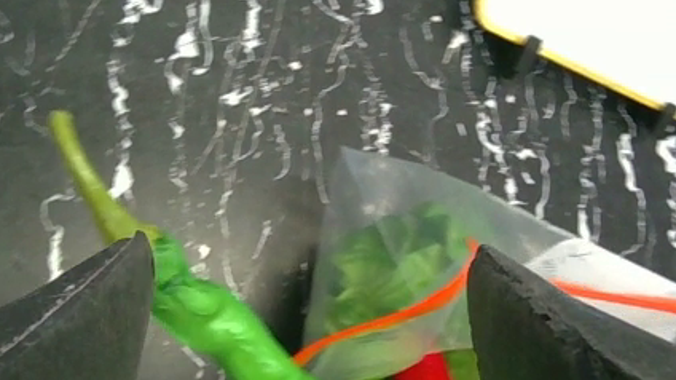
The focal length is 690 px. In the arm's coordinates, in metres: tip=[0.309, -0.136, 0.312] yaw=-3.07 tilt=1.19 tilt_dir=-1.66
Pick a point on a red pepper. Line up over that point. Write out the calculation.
Red pepper: at (424, 379)
Where the gripper would land: (224, 291)
Gap right in the image ≈ 0.119 m
Gap up in the image ≈ -0.027 m
Image right, in the arm's axes = (cos(yaw), sin(yaw)) = (cos(-3.07), sin(-3.07)) = (-0.997, -0.072)
Image up, in the arm's axes = (-sin(yaw), cos(yaw)) = (0.072, -0.997)
Move = gap right * image right + gap up * image up = 0.119 * (-0.997, -0.072) + (-0.027) * (0.072, -0.997) = (-0.121, 0.018) m
Goal = tip + move = (0.309, -0.136) + (-0.121, 0.018) = (0.188, -0.118) m
Distance to move = sqrt((-0.121)^2 + 0.018^2) = 0.122 m
Lined up before moving (within 0.02 m)? 0.122 >= 0.02, so no
